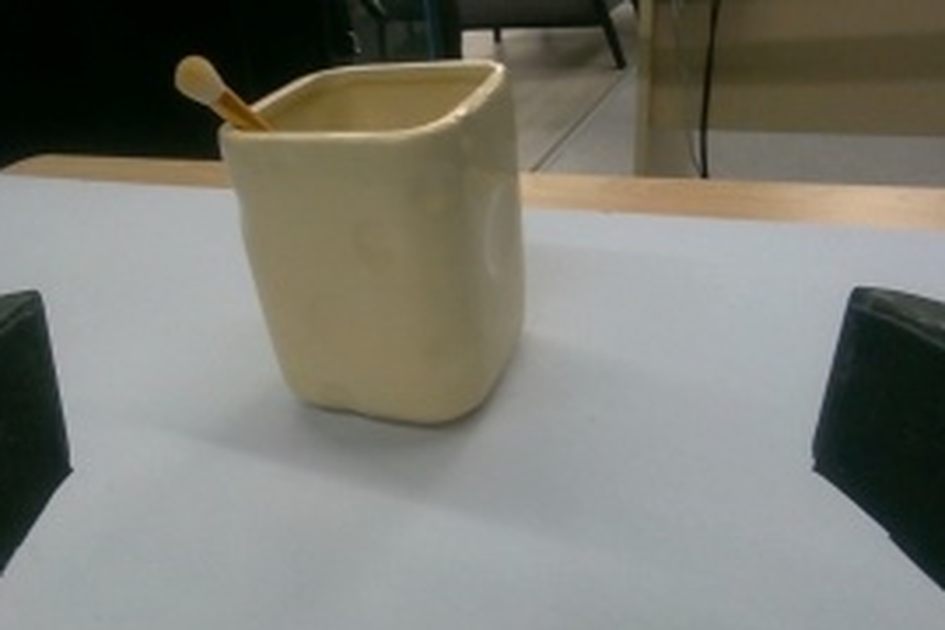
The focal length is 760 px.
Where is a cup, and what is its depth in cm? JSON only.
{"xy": [383, 239], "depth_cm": 23.4}
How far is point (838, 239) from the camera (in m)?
0.340
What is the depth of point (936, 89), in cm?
127.5
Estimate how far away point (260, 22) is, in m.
1.487
